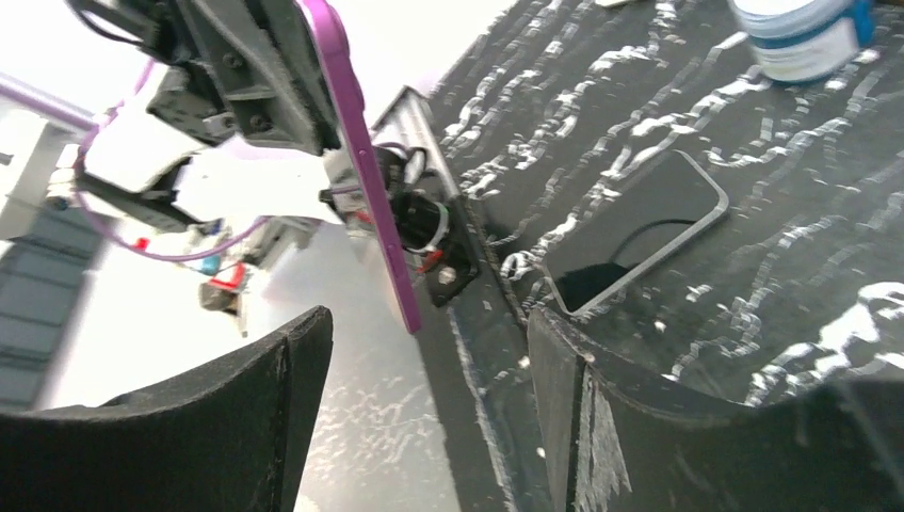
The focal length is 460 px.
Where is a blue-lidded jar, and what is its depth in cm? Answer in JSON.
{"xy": [811, 34], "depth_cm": 28.4}
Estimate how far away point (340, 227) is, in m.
0.768
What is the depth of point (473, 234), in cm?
51.8
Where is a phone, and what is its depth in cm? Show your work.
Pixel: (670, 205)
Edge pixels: (552, 285), (708, 175)
Span in pixels = sqrt((708 - 552)^2 + (285 - 175)^2) = 191 px
Actual span: about 14.8 cm
Depth = focal length * actual span / span in pixels = 460 * 14.8 / 191 = 35.6 cm
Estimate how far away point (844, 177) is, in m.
0.283
